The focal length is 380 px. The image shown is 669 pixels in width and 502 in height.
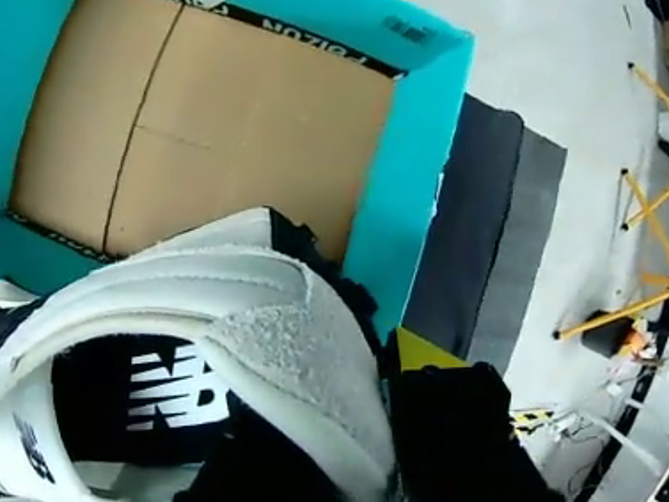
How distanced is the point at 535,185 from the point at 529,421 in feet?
5.476

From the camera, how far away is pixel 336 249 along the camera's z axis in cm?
39.2

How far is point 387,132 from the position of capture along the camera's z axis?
1.187 ft

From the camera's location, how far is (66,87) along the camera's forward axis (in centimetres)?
29.3

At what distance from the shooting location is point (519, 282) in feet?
1.557

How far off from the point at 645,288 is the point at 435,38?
7.754ft

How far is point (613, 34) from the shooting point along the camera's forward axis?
1363mm

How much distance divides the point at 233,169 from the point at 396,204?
16.7 cm

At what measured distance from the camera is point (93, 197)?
1.062 feet

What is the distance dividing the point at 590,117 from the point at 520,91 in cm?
47.7

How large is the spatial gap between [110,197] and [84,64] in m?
0.147

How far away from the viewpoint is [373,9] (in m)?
0.237

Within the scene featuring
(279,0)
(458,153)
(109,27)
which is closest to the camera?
(279,0)

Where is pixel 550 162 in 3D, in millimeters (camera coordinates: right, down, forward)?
(309, -119, 458)

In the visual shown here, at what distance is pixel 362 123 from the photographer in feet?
1.229

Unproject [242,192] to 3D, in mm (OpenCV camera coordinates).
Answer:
(-93, -56, 361)

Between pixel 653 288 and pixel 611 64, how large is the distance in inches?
56.25

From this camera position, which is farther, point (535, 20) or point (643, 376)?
point (643, 376)

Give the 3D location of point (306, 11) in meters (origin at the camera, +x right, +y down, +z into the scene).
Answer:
(-0.029, -0.202, 0.270)

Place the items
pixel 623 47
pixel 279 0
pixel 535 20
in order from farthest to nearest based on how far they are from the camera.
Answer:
pixel 623 47 → pixel 535 20 → pixel 279 0

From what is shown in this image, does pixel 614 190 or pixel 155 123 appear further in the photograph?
pixel 614 190

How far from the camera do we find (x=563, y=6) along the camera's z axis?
1.256m
